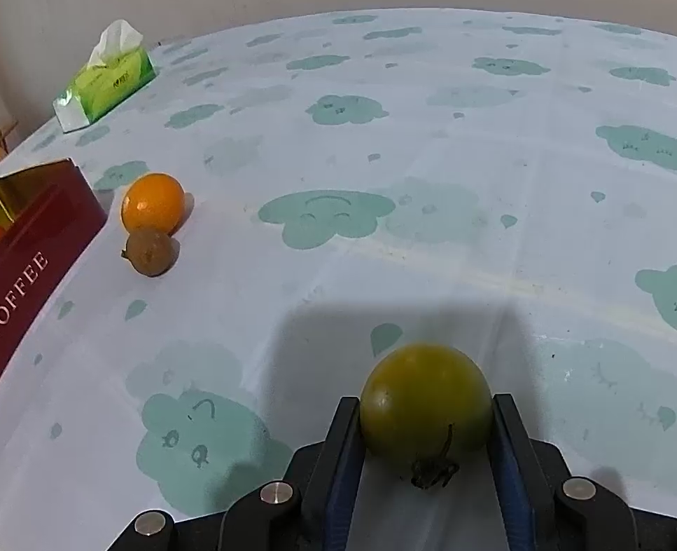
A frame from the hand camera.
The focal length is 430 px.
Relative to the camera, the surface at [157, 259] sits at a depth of 199 millimetres.
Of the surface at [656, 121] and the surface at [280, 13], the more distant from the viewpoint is the surface at [280, 13].
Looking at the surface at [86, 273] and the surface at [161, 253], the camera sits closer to the surface at [161, 253].
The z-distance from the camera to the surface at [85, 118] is 472 millimetres.
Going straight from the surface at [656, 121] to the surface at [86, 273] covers 372 millimetres.
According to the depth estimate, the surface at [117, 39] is 480 millimetres from the camera.
